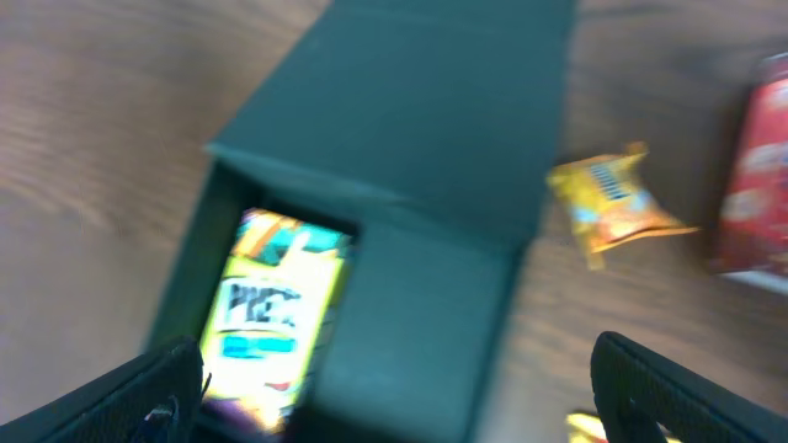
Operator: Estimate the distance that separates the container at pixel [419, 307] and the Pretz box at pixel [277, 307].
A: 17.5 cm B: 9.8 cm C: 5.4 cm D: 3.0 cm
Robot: B
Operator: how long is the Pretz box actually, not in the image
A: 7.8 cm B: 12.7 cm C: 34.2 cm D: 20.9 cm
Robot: B
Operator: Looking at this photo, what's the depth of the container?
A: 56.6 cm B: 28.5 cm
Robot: B
